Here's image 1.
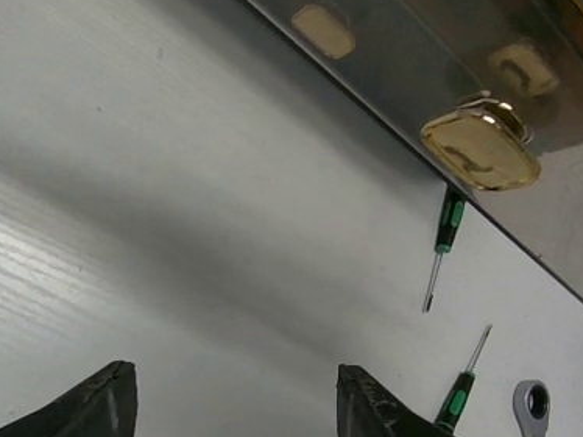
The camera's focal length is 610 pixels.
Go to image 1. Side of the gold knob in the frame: right.
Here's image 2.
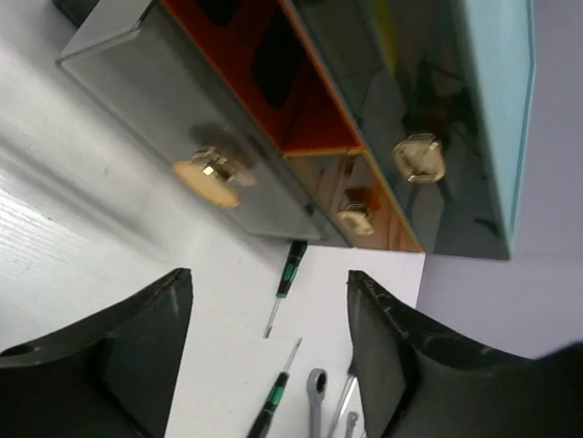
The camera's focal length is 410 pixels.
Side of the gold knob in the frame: right.
